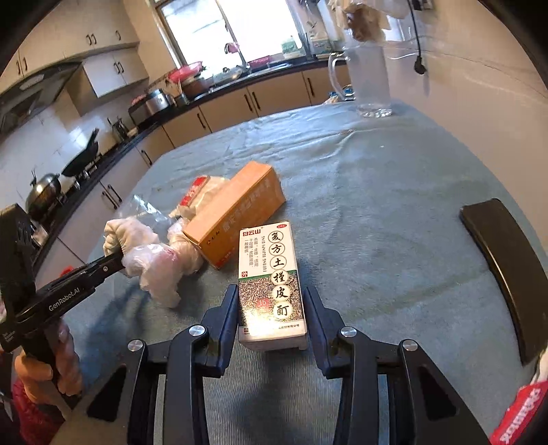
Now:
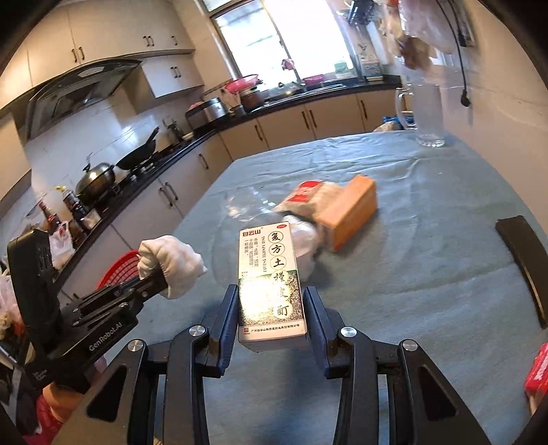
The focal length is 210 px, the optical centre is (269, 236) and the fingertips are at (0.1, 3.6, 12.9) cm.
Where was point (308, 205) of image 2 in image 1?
[190, 210]
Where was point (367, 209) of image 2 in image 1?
[265, 205]
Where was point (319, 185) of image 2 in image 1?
[204, 183]
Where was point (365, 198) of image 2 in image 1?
[257, 192]
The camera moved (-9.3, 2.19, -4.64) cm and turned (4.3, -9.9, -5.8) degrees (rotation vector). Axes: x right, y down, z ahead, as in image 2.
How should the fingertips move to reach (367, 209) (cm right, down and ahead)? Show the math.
Match in image 1: (265, 205)
Lens distortion: too large to triangulate
Depth ≈ 24.7 cm
Right of the camera ≈ 12.5 cm
Down from the camera ≈ -3.4 cm
From the fingertips = (right, down, depth) - fingertips = (12.5, -3.4, 24.7) - (0.1, 3.6, 12.9) = (12.4, -7.0, 11.8) cm
Between the fingers? no
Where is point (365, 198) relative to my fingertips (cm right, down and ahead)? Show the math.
Match in image 1: (257, 192)
Lens distortion: too large to triangulate
Depth ≈ 23.4 cm
Right of the camera ≈ 11.6 cm
Down from the camera ≈ -4.6 cm
From the fingertips = (right, down, depth) - fingertips = (11.6, -4.6, 23.4) - (0.1, 3.6, 12.9) = (11.5, -8.2, 10.5) cm
Between the fingers? no
